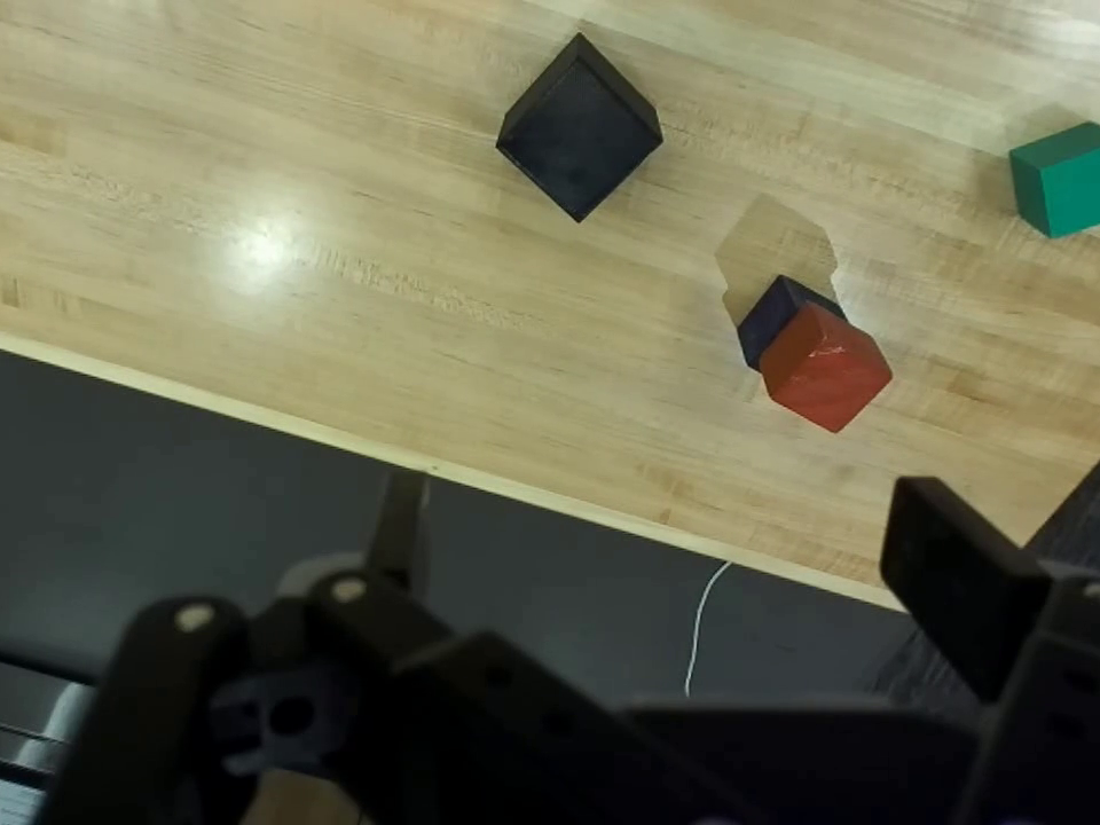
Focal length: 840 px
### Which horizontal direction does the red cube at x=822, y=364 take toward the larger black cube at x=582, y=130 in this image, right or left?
Left.

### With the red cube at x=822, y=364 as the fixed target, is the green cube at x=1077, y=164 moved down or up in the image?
Down.

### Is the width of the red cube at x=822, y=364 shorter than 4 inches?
Yes.

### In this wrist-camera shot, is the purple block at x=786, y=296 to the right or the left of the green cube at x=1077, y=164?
Left.

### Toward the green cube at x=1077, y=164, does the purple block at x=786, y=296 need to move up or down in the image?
Up.

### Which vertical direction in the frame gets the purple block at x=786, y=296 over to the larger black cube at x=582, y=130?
Up.

